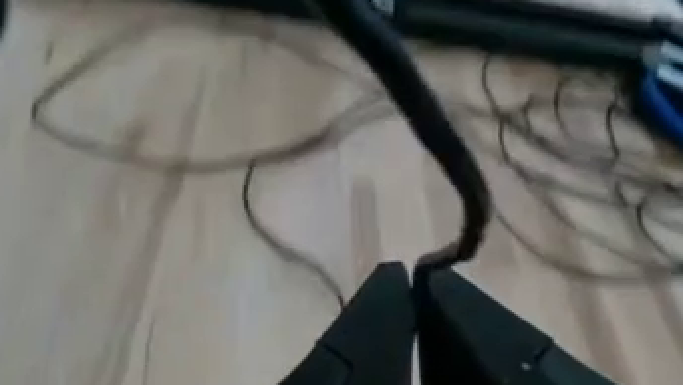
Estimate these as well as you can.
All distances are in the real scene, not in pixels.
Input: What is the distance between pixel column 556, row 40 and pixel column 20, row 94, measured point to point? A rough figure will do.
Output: about 37 centimetres
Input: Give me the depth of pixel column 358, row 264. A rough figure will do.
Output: about 31 centimetres
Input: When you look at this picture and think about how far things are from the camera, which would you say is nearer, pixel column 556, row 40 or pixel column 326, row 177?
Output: pixel column 326, row 177
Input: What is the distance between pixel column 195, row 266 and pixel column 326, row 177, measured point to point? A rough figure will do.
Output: about 9 centimetres
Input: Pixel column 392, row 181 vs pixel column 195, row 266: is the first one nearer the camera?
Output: no
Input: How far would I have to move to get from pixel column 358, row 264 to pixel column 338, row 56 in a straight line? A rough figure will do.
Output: about 18 centimetres
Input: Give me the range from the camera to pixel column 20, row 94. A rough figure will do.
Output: about 36 centimetres
